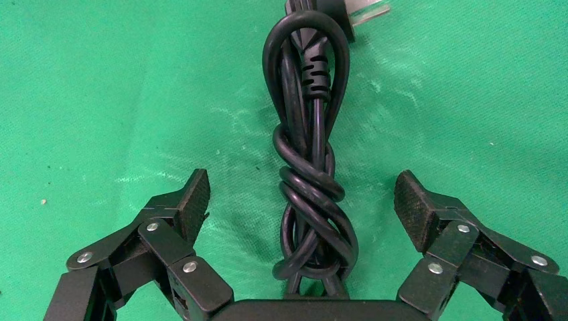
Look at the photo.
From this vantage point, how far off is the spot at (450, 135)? 15.3 cm
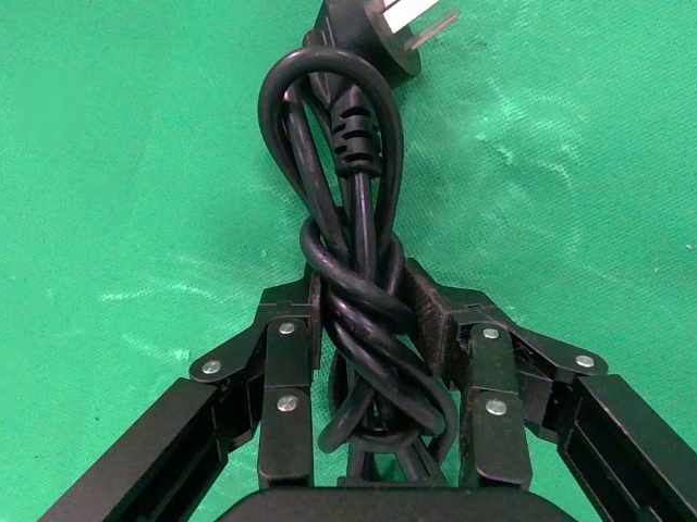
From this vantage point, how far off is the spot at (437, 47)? 17.0 cm
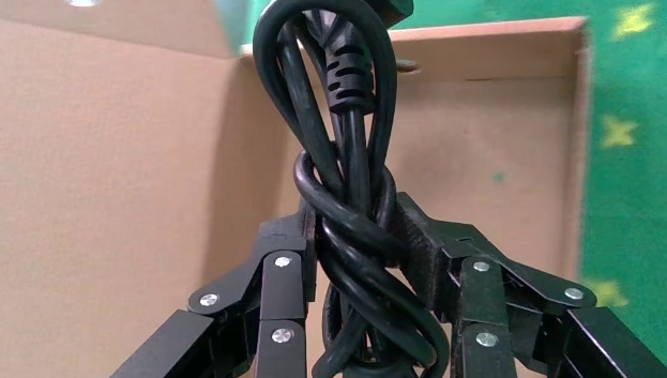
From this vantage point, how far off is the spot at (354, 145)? 14.0 cm
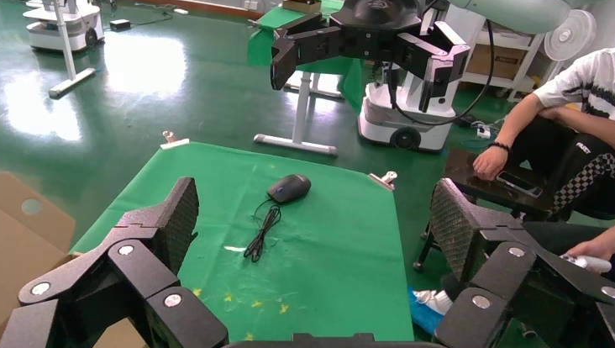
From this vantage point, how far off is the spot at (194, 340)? 7.3 cm
